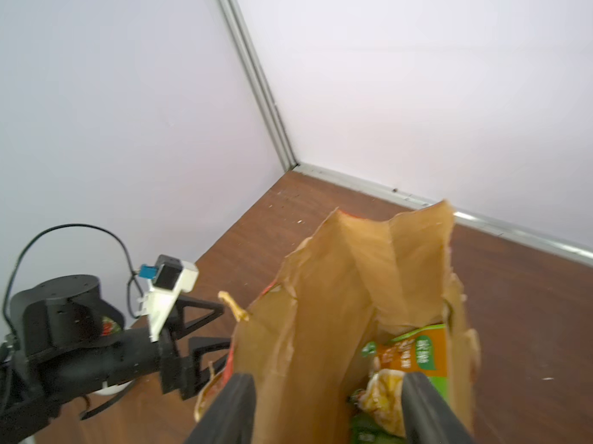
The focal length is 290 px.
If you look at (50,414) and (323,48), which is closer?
(50,414)

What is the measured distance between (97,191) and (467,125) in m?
0.653

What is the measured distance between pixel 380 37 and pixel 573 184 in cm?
34.8

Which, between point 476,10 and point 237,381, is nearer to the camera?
point 237,381

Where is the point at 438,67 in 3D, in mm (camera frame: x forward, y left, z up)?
(404, -208, 211)

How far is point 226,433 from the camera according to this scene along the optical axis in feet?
0.248

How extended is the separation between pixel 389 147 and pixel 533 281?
1.057 feet

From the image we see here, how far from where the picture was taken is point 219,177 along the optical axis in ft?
2.362

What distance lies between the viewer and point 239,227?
740 millimetres

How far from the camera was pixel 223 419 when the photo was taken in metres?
0.076

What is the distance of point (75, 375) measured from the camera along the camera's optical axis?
1.085 feet

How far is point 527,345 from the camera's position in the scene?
1.280 feet

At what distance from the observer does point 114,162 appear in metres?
0.556

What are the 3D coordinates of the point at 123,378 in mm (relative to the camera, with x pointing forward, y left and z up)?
(353, 200, -170)

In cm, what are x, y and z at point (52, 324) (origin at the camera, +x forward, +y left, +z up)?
(31.0, 24.6, -9.6)

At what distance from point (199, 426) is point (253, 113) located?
2.353ft

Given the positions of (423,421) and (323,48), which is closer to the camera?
(423,421)

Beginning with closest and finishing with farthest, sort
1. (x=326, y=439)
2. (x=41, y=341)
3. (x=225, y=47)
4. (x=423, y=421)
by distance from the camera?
(x=423, y=421)
(x=41, y=341)
(x=326, y=439)
(x=225, y=47)

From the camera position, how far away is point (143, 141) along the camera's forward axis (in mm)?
578

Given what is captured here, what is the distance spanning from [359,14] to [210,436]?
0.507 metres

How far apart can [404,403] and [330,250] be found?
0.837ft

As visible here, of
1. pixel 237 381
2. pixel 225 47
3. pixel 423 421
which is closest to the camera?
pixel 423 421

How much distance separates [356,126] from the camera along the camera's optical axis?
58.4 centimetres
